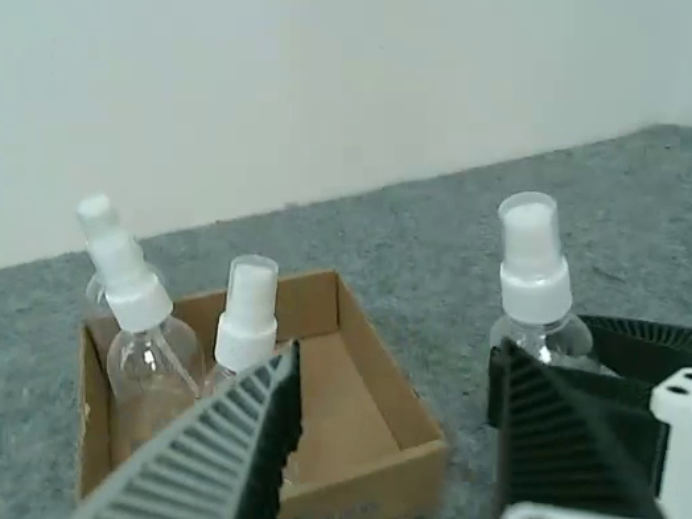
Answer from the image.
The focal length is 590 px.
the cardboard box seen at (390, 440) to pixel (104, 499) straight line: 325 mm
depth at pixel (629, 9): 676 mm
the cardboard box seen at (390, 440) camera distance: 391 mm
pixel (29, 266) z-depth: 570 mm
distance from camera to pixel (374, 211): 629 mm
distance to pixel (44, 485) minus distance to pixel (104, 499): 301 mm
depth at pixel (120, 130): 546 mm
